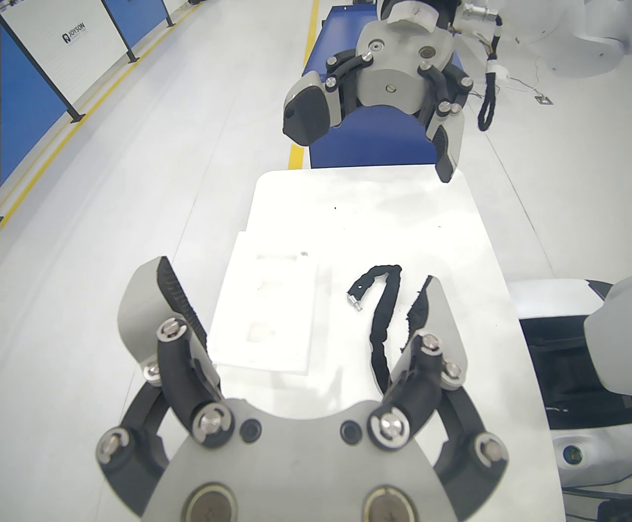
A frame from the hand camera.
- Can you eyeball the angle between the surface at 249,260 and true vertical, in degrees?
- 82 deg
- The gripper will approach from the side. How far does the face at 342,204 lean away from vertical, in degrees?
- 90 deg
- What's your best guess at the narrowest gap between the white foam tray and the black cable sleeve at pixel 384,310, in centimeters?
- 7.2 centimeters
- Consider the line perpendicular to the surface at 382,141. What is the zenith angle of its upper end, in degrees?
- 87 deg
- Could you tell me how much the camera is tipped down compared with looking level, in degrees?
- 59 deg
